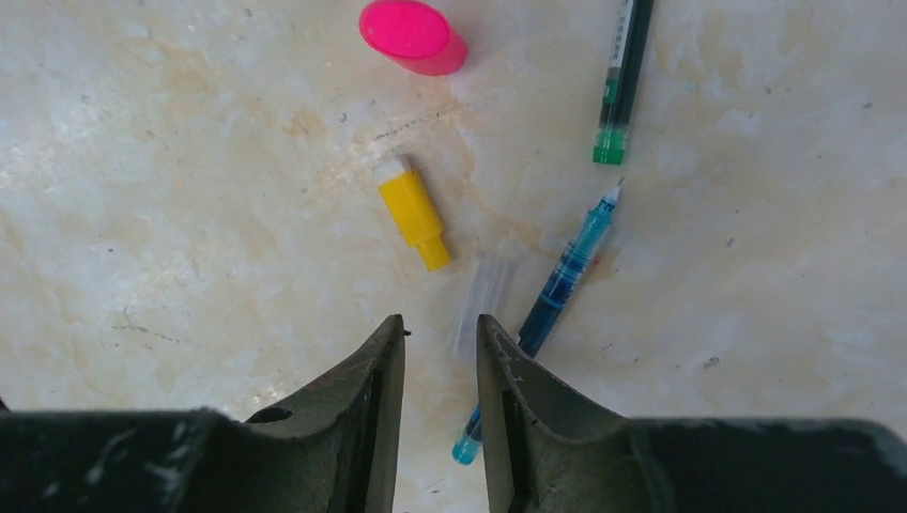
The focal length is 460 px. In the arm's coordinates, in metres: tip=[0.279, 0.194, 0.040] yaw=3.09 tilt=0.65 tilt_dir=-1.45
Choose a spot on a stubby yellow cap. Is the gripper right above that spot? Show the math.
Stubby yellow cap: at (414, 220)
Going straight down, the gripper lands at: (451, 298)
Error right in the image ≈ -0.011 m
Error up in the image ≈ 0.031 m
Image right, in the arm's axes = (cos(yaw), sin(yaw)) = (cos(3.09), sin(3.09)) = (-0.999, 0.052)
Image up, in the arm's axes = (-sin(yaw), cos(yaw)) = (-0.052, -0.999)
Move = error right × image right + error up × image up = -0.011 × (-0.999, 0.052) + 0.031 × (-0.052, -0.999) = (0.009, -0.032) m
Target = tip + move = (0.279, 0.194) + (0.009, -0.032) = (0.288, 0.162) m
Distance to move = √(0.009² + (-0.032)²) = 0.033 m
Lined up (within 0.02 m)? 0.033 ≥ 0.02, so no
